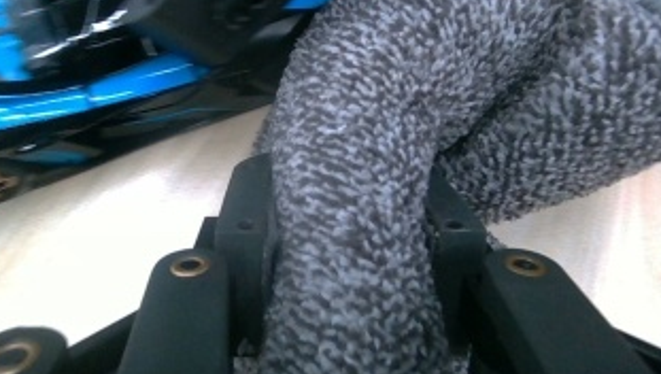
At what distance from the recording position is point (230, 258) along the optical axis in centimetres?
7.0

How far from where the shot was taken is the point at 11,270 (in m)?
0.104

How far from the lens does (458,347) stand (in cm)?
7.6

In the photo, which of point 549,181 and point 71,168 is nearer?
point 549,181

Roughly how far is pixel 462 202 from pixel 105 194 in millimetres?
88

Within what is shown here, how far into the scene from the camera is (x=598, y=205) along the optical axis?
14.5 centimetres

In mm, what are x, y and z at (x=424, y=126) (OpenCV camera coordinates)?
(16, -11, 81)

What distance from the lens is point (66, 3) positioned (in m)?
0.094

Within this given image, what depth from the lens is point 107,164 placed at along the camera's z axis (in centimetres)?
11.7

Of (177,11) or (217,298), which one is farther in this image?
(177,11)

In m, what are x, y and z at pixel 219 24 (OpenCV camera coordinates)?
(-0.022, -0.032, 0.088)

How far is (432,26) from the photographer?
78mm

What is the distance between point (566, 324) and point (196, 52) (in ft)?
0.255

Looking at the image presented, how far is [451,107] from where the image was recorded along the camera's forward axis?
0.276 feet

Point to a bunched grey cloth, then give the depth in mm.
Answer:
[475,90], 84 mm

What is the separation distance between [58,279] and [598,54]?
0.395 ft

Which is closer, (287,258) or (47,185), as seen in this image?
(287,258)
